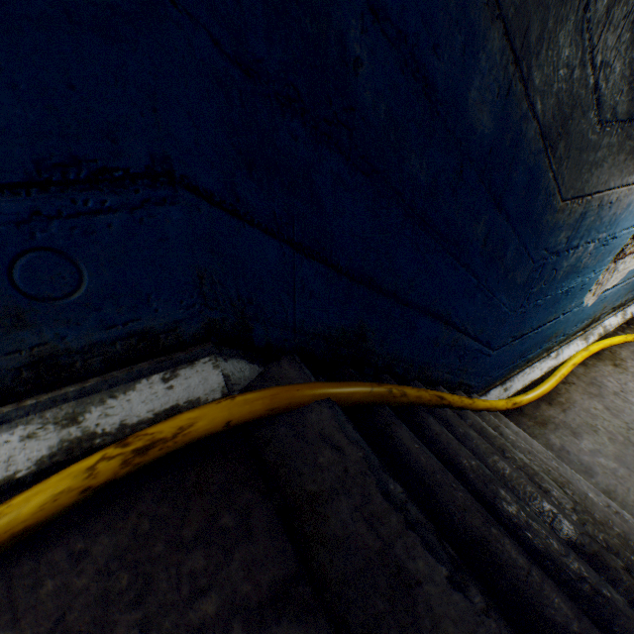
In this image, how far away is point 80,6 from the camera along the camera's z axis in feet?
1.58

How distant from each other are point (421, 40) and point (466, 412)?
168cm

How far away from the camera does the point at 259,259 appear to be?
858 mm

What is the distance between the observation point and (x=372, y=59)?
74 centimetres

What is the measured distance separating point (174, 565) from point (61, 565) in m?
0.22

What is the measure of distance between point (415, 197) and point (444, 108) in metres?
0.25

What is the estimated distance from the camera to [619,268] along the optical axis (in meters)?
2.67

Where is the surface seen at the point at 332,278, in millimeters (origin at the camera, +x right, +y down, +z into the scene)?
(50, -124, 1034)

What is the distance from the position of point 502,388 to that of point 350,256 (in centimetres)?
219

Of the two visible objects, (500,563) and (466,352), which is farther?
(466,352)

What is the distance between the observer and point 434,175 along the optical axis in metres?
1.03

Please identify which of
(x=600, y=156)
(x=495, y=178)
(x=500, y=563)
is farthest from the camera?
(x=600, y=156)

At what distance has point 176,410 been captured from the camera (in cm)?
87

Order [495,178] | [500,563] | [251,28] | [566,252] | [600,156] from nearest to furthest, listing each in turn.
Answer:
[251,28], [500,563], [495,178], [600,156], [566,252]

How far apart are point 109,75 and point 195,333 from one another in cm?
57

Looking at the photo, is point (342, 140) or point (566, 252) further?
point (566, 252)

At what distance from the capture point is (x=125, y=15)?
1.67 ft

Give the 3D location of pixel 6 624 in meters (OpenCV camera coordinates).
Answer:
(-0.54, 0.53, 0.55)

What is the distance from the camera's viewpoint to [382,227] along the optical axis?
1.03 metres

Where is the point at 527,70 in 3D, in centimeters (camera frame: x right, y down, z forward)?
(67, -78, 101)

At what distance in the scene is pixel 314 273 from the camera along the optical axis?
38.8 inches

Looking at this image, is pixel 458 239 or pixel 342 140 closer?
pixel 342 140

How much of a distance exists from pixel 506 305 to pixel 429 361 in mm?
609
